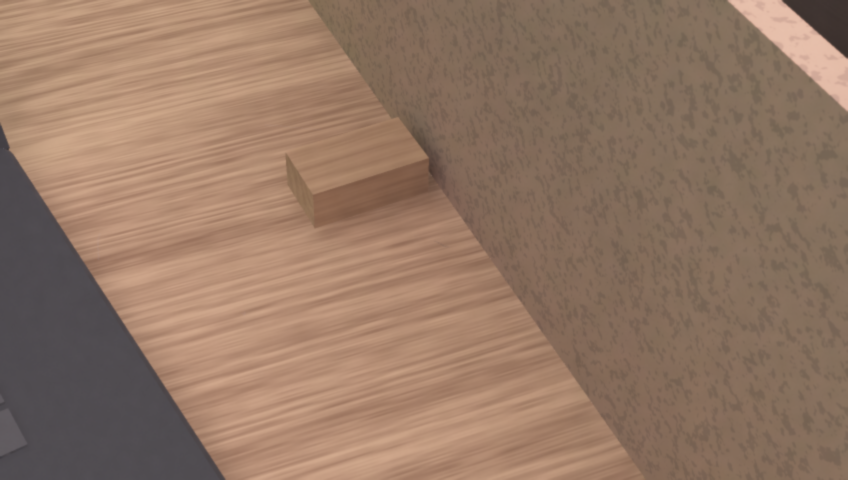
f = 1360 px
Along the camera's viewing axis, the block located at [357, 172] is 0.486 m out.
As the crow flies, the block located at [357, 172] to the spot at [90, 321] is 0.109 m.
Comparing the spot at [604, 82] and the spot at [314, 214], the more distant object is the spot at [314, 214].
